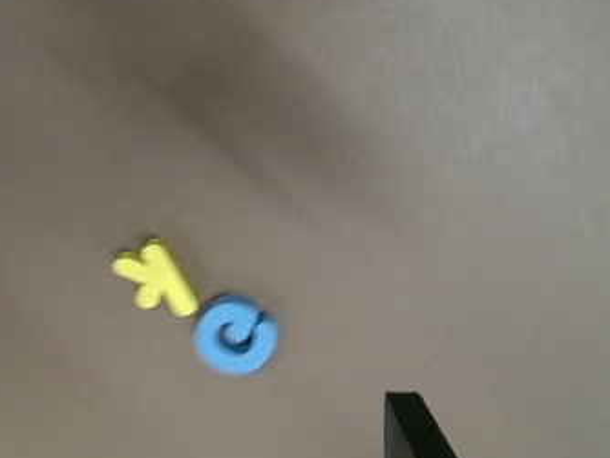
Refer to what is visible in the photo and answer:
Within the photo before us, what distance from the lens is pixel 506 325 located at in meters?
0.291

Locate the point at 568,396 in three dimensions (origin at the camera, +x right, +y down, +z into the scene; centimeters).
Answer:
(10.3, 6.6, 30.2)

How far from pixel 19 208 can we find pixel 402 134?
0.156 metres

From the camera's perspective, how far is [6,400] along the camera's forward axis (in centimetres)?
31.4

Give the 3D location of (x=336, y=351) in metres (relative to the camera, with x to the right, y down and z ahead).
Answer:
(0.012, 0.049, 0.298)

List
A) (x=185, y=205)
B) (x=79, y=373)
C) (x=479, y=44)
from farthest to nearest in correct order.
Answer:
(x=79, y=373) > (x=185, y=205) > (x=479, y=44)

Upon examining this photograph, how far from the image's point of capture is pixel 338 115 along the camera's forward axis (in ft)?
0.864

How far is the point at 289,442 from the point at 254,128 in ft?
0.454

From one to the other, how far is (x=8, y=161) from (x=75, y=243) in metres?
0.043

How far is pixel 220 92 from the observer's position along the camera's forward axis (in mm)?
261

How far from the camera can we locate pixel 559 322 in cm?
29.0

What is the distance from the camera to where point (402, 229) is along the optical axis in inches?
10.96

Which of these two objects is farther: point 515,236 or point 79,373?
point 79,373

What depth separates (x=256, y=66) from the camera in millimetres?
257

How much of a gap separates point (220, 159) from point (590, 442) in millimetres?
188

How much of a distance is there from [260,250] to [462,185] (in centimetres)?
8.1

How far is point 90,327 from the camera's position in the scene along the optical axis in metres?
0.299

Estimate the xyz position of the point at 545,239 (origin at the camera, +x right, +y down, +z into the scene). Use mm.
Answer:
(89, 3, 278)

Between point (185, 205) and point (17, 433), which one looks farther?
point (17, 433)

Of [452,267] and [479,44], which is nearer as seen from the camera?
[479,44]

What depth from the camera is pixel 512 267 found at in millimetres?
283

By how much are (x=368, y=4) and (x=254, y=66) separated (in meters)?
0.046

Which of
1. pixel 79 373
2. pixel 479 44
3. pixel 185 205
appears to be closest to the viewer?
pixel 479 44
